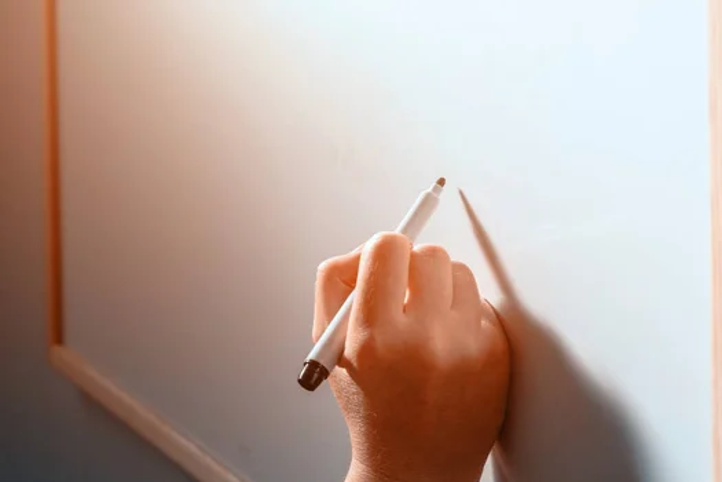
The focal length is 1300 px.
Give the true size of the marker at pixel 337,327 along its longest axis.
roughly 120 mm
